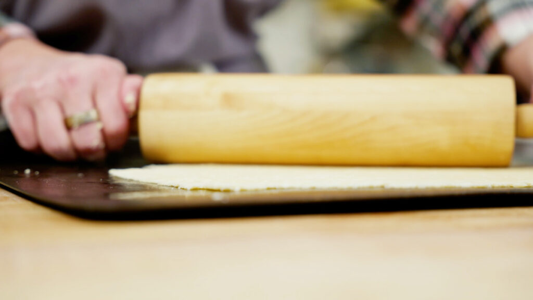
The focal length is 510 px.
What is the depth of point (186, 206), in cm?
21.1
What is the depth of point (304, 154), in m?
0.329
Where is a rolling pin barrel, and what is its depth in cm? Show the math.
Position in the image: (328, 119)
Opposite edges: (141, 119), (514, 122)
Size in pixels = √((514 − 141)² + (122 − 119)²) = 373 px
Real size ≈ 23.8 cm
Depth = focal length × real size / size in pixels = 510 × 23.8 / 373 = 32.5 cm
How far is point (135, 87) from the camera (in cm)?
34.7
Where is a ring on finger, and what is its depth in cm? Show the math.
Position in the image: (81, 119)
Opposite edges: (65, 124), (97, 113)
Size in pixels = √((97 − 65)² + (124 − 113)²) = 34 px
Real size ≈ 2.3 cm
Depth = focal length × real size / size in pixels = 510 × 2.3 / 34 = 34.5 cm
